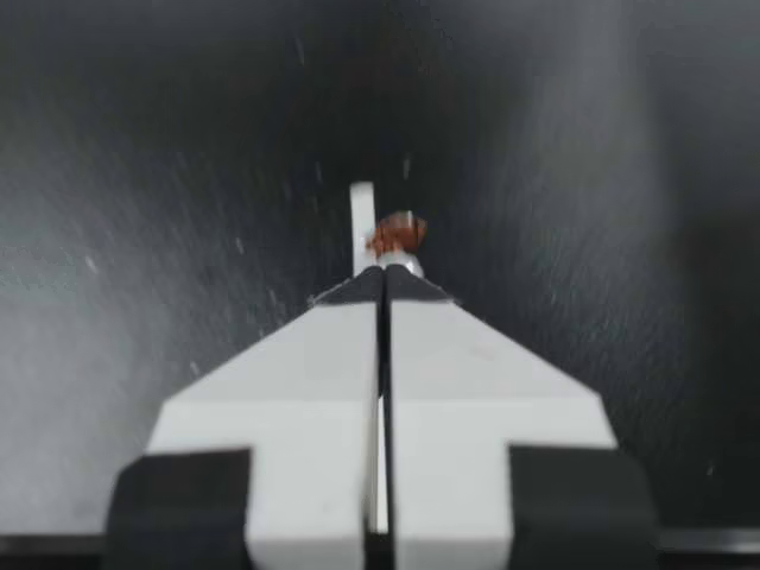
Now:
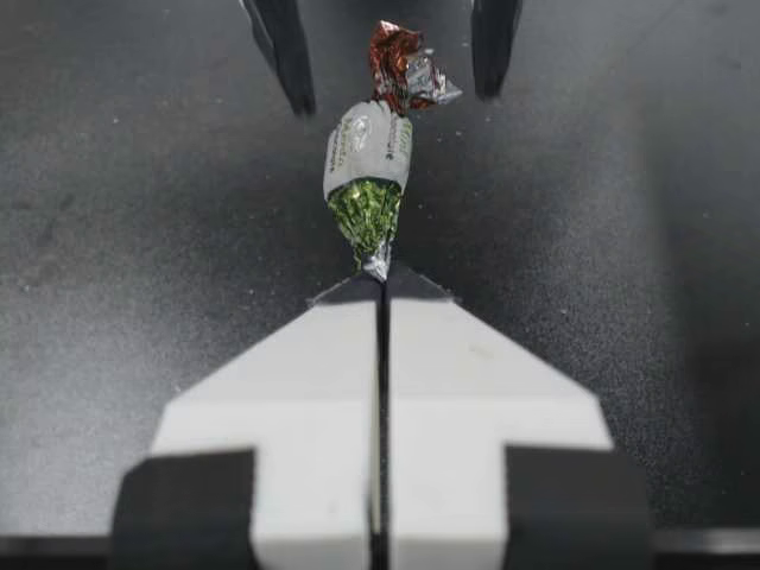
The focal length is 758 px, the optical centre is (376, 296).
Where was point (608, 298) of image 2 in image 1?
[592, 177]
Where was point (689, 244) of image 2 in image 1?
[685, 119]
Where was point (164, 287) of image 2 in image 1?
[76, 156]
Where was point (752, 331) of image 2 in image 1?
[753, 217]
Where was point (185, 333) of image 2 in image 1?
[100, 208]
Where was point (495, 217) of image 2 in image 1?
[465, 85]
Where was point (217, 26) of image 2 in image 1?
out of view
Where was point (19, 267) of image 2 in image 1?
out of view
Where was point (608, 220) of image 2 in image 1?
[594, 91]
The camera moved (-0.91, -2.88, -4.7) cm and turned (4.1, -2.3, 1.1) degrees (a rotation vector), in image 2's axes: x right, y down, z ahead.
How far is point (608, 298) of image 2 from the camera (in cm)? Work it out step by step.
In image 1: (592, 177)
Lens distortion: small
Corrected for the turn = (592, 177) rotated by (-4.1, 2.3, -1.1) degrees = (621, 227)
Parallax in y = 227 - 298 = -71 px
Pixels from centre = 227 - 296 = -69 px
Depth = (focal length * move down - pixels from centre * move ahead) / parallax = (758 * (-2.88) - (-69) * (-4.7)) / (-71) = (-2183.04 - 324.3) / (-71) = -2507.34 / (-71) = 35.3 cm
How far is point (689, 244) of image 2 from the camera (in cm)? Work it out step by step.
In image 1: (685, 119)
Lens distortion: small
Corrected for the turn = (685, 119) rotated by (-4.1, 2.3, -1.1) degrees = (713, 167)
Parallax in y = 167 - 244 = -77 px
Pixels from centre = 167 - 296 = -129 px
Depth = (focal length * move down - pixels from centre * move ahead) / parallax = (758 * (-2.88) - (-129) * (-4.7)) / (-77) = (-2183.04 - 606.3) / (-77) = -2789.34 / (-77) = 36.2 cm
